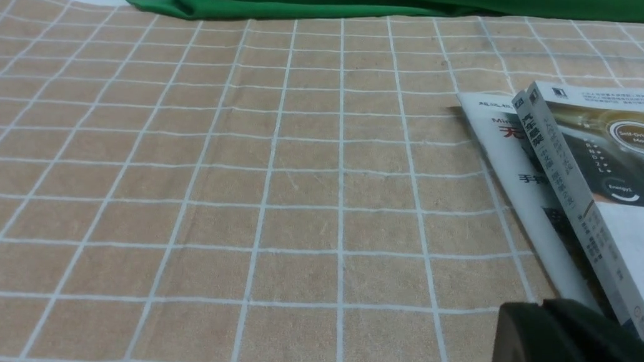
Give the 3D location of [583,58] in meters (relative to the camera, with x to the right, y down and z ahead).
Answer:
(0.260, -0.121, 0.566)

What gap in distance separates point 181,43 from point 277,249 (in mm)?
351

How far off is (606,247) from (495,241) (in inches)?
2.67

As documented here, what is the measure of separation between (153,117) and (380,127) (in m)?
0.192

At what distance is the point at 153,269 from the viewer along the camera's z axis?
0.334 metres

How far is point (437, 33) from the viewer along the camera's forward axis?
0.622 meters

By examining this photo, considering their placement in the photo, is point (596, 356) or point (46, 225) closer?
point (596, 356)

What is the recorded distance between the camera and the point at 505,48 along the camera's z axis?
0.587 metres

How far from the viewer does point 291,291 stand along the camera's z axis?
0.317 meters

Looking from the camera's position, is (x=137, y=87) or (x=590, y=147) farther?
(x=137, y=87)

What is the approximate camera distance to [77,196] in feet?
1.291

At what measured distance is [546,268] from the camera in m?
0.329

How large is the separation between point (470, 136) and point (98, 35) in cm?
42.5

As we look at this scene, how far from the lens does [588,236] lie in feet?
1.039

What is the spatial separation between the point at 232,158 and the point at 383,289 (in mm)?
172

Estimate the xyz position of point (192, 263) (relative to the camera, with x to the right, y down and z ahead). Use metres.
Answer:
(-0.077, 0.050, 0.337)

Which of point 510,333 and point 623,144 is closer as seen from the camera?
point 510,333

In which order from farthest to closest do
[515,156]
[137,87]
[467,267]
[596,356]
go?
[137,87] > [515,156] > [467,267] > [596,356]

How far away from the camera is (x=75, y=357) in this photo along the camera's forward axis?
0.284 meters

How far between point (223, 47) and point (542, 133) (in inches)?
13.63

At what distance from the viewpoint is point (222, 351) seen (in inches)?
11.20

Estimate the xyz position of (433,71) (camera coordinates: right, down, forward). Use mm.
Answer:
(108, -106, 547)

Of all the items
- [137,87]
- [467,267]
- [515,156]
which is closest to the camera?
[467,267]
